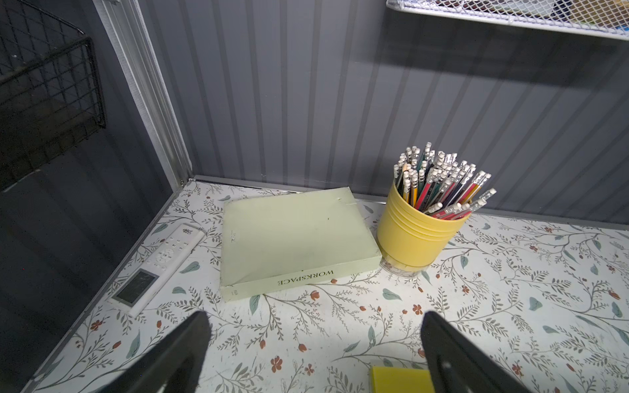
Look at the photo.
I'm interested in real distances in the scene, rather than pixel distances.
Next, the distance between the point at 129,170 and the point at 128,230. Use a full sentence.
=> The actual distance between the point at 129,170 and the point at 128,230 is close to 0.11m.
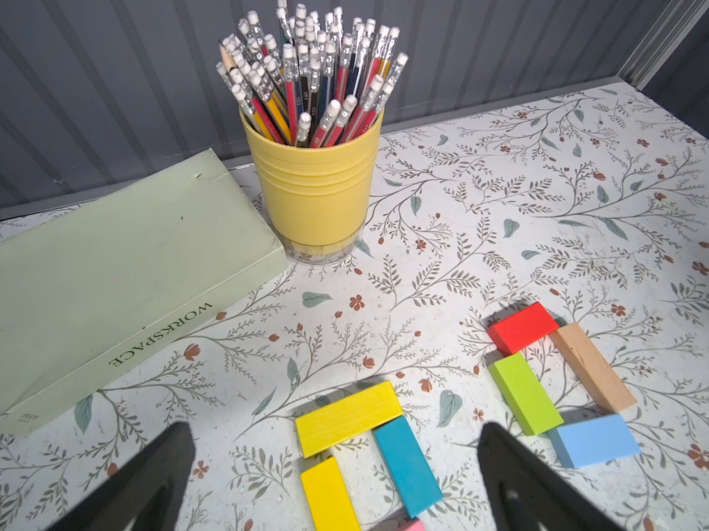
Next, the distance between the point at 248,57 and the point at 322,151. Use a full sentence.
=> The actual distance between the point at 248,57 and the point at 322,151 is close to 0.09m.
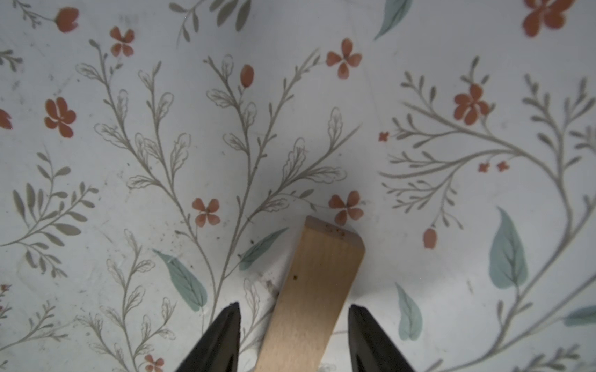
Next, the distance between the point at 387,7 and the point at 421,47. Use a full sentence.
=> The actual distance between the point at 387,7 and the point at 421,47 is close to 0.02m.
